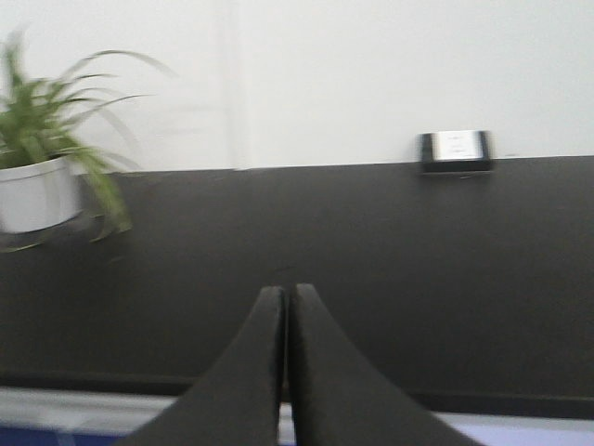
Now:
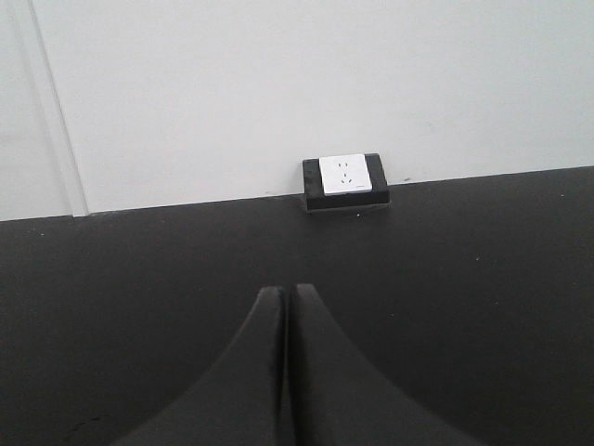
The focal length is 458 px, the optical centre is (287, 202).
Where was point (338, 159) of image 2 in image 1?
[452, 133]
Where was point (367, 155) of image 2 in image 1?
[478, 131]
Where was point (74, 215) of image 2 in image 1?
[239, 168]
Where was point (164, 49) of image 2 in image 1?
[319, 43]
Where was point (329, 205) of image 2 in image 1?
[439, 170]
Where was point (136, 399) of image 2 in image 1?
[312, 263]
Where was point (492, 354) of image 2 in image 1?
[567, 259]
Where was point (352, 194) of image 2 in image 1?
[461, 161]
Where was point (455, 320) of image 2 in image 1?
[542, 241]
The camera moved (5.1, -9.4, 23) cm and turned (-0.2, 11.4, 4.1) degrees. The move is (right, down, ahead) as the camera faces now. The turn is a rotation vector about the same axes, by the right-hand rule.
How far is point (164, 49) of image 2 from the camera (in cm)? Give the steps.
In image 1: (319, 43)
Lens distortion: small
Corrected for the turn = (319, 43) rotated by (0.2, -11.4, -4.1) degrees = (216, 41)
Disparity in x = 216 − 164 = 52 px
Pixels from centre = 216 − 287 = -71 px
Depth = (focal length × move right − pixels from centre × move ahead) / disparity = (458 × 5.1 − (-71) × 23) / 52 = (2335.8 − (-1633)) / 52 = 3968.8 / 52 = 76.3 cm
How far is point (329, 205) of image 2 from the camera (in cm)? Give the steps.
In image 1: (439, 170)
Lens distortion: small
Corrected for the turn = (439, 170) rotated by (0.2, -11.4, -4.1) degrees = (340, 163)
Disparity in y = 163 − 205 = -42 px
Pixels from centre = 163 − 202 = -39 px
Depth = (focal length × move down − pixels from centre × move ahead) / disparity = (458 × (-9.4) − (-39) × 23) / (-42) = (-4305.2 − (-897)) / (-42) = -3408.2 / (-42) = 81.1 cm
